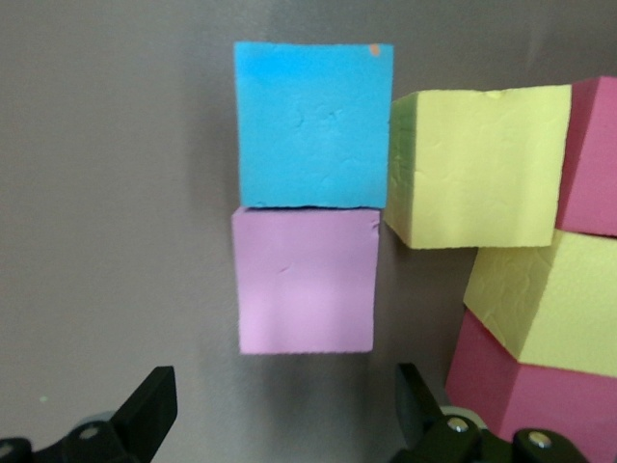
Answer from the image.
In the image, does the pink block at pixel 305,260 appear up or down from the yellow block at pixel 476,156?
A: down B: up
A
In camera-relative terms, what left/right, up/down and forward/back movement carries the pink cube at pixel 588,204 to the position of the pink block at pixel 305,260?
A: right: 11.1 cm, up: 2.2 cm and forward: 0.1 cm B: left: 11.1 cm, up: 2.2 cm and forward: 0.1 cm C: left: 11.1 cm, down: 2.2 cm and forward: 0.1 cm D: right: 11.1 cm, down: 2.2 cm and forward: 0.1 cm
C
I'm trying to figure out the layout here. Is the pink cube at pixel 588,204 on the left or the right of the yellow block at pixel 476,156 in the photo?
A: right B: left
A
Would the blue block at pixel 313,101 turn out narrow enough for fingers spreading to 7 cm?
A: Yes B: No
A
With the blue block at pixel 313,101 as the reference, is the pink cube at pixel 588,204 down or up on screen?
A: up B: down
B
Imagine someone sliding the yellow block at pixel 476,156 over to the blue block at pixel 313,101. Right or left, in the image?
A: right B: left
B
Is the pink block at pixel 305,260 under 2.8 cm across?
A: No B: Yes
A
